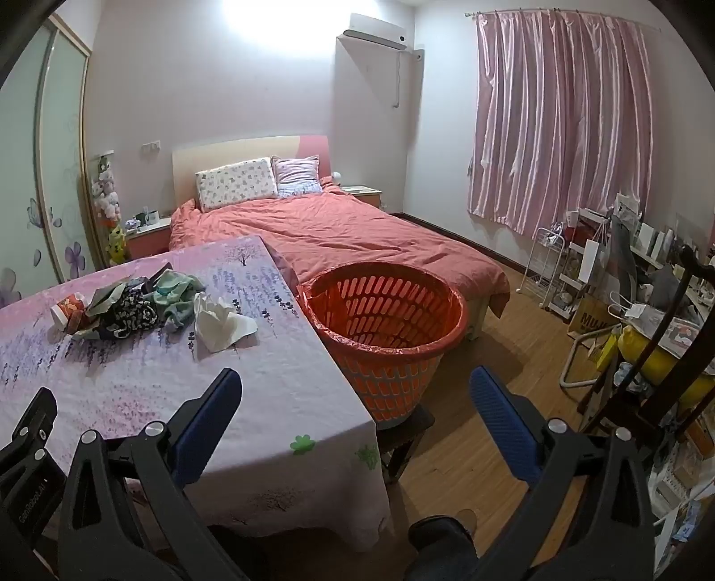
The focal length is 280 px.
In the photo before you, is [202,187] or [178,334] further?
[202,187]

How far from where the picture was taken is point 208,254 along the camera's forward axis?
1.877 feet

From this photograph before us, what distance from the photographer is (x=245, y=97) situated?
6.204ft

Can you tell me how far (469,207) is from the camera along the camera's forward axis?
260.0 centimetres

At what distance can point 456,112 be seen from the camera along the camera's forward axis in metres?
2.397

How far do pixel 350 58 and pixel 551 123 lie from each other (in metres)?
2.104

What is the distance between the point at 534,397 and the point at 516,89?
2496mm

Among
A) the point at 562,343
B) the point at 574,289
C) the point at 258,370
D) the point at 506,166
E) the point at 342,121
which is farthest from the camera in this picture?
the point at 342,121

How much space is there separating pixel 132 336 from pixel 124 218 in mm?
2350

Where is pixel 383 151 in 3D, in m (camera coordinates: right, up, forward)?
(0.314, 1.648, 2.950)

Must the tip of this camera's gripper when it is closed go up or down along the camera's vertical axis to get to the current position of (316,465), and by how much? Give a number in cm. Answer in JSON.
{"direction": "down", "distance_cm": 13.8}

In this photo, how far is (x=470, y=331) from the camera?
1.403 meters

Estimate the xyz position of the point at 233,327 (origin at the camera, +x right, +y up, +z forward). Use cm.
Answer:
(-16.6, -4.8, 34.5)

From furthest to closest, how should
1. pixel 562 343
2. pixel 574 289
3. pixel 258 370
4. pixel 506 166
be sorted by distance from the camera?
pixel 506 166, pixel 574 289, pixel 562 343, pixel 258 370

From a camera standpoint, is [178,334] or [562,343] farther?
[562,343]

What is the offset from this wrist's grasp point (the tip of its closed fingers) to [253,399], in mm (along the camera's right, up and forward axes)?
(-110, -77, 132)

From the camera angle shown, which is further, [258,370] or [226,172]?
[226,172]

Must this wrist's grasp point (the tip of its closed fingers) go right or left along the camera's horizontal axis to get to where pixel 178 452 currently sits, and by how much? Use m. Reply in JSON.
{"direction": "left", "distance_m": 0.050}

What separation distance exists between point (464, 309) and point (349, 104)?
9.399 ft

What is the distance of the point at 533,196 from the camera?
6.310ft

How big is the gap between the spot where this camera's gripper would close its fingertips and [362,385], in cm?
28.1

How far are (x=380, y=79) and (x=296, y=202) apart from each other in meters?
1.911

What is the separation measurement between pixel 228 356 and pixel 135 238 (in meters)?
2.162

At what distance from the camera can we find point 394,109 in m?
2.748

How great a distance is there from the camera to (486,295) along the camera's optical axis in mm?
1226

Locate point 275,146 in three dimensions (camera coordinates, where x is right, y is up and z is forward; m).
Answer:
(-0.747, 1.335, 2.226)

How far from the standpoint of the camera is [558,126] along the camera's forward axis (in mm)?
1490
